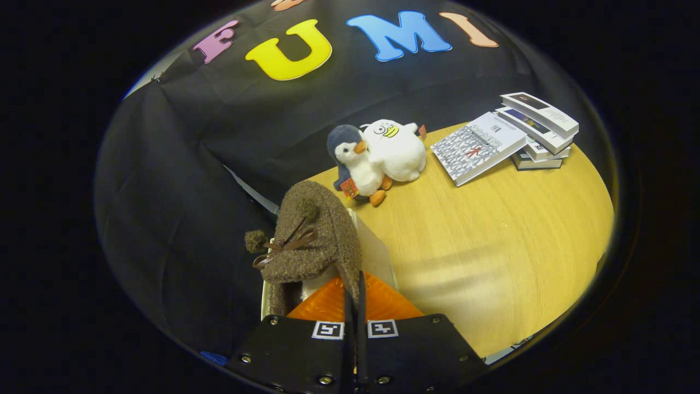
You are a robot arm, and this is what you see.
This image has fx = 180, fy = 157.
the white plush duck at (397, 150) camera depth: 406 millimetres
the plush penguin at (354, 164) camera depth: 422 millimetres
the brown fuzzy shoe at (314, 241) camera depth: 142 millimetres
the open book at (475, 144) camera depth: 362 millimetres
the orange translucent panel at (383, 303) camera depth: 93 millimetres
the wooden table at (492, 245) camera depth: 267 millimetres
